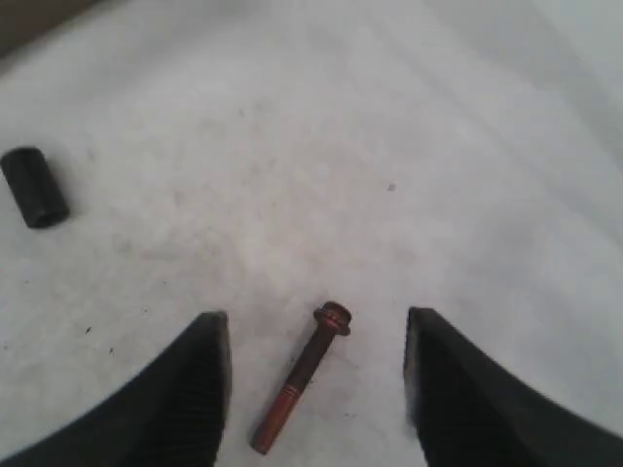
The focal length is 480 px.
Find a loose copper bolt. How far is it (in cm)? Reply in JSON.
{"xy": [300, 382], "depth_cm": 20.2}
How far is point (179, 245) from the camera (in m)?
0.214
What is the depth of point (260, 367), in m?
0.205
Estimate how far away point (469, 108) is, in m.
0.300
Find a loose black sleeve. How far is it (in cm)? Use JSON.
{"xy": [34, 188], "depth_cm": 19.5}
